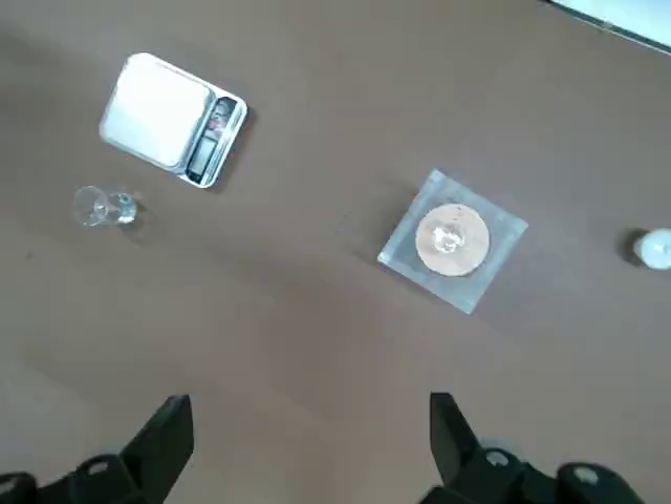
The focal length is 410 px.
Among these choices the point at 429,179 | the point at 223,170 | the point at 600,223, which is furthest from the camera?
the point at 223,170

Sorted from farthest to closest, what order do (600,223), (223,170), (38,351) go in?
(38,351) → (223,170) → (600,223)

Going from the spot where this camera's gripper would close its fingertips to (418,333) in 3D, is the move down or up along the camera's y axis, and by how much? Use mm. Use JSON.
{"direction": "down", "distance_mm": 64}

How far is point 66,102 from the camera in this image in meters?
0.674

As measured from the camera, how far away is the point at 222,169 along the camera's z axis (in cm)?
63.9

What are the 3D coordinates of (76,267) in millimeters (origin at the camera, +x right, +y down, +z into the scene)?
(-443, 23, 684)

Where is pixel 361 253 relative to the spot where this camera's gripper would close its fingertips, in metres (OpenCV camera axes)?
(0.045, -0.055, 0.457)

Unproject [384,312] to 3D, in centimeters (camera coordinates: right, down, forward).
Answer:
(7.1, 8.8, 61.2)

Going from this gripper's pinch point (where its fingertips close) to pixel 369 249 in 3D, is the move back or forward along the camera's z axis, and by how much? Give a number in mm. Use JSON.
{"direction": "forward", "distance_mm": 456}

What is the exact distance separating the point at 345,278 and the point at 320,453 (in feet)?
0.912

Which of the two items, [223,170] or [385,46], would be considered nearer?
[385,46]

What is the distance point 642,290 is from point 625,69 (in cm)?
30.4

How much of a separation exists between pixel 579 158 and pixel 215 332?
601 mm

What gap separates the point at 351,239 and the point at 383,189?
0.088 metres

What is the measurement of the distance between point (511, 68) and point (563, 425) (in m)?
0.517

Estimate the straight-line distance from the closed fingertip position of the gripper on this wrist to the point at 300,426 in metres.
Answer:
0.531

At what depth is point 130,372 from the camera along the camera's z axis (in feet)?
2.218

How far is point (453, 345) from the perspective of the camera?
599 mm

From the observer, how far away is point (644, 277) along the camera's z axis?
1.829 ft

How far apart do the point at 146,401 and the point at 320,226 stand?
41.5 centimetres

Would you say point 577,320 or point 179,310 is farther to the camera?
point 179,310

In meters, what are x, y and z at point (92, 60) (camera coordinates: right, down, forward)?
(-0.403, -0.319, 0.664)

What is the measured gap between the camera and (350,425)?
626 millimetres

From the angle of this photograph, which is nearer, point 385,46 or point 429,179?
point 429,179

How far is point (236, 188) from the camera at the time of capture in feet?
2.091

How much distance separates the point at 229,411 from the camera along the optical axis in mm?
653

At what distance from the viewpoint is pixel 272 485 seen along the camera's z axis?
648 millimetres
